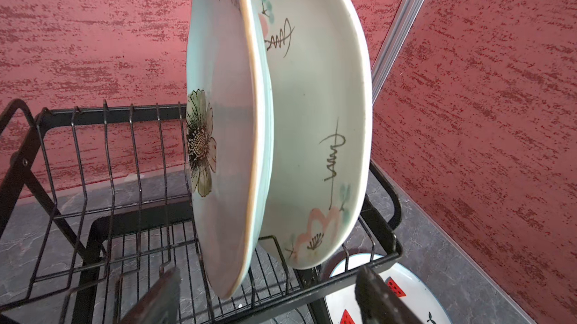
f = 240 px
From the fingertips, how far forward (along the gripper axis) is the cream plate at x=301, y=4? (Unit: meters)
Answer: 0.103 m
For the TCP to reach the watermelon-print white round plate at x=404, y=283, what translation is needed in the TCP frame? (Unit: meters)
Answer: right by 0.239 m, down by 0.292 m, forward by 0.200 m
Estimate the left/right move needed to align the gripper with the cream plate at x=301, y=4. (Unit: meters)
Answer: right by 0.023 m
up or down in the cam view to aim at the cream plate at x=301, y=4
Answer: up
